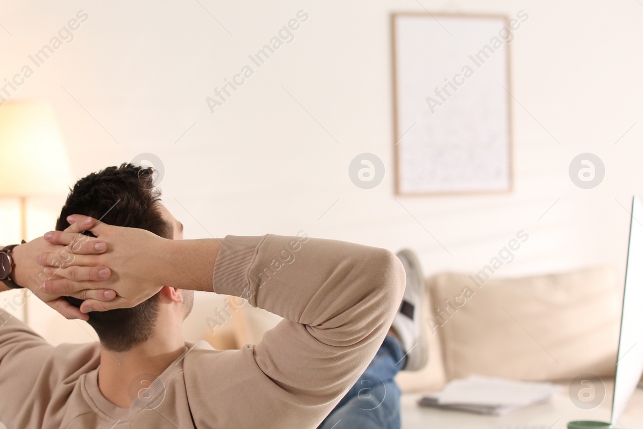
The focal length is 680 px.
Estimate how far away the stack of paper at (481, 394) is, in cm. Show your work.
Endpoints: (419, 402), (559, 388)
Physical size ≈ 38.5 cm
Apparent size = √((559 − 419)² + (402 − 388)²) = 141 px
Distance = focal length × physical size / apparent size = 680 × 38.5 / 141 = 185.7 cm
